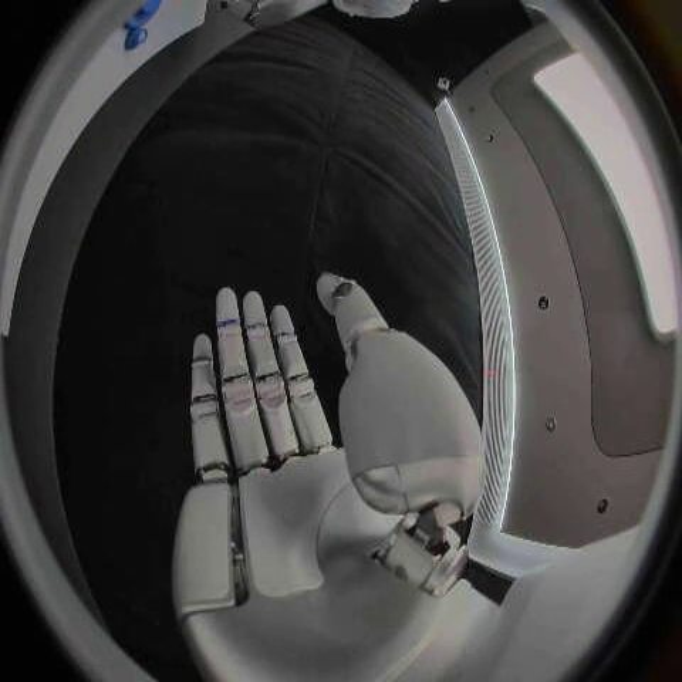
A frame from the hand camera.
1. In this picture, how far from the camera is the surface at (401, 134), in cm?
116.1cm or so.
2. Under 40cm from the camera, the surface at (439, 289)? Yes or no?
no
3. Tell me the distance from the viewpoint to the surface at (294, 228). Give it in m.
It's roughly 0.594m from the lens.
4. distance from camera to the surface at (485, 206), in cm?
The camera is 136.5cm from the surface at (485, 206).
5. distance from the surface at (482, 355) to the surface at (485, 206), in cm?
Best guess: 118.1cm.
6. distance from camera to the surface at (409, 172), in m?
About 1.092m from the camera.
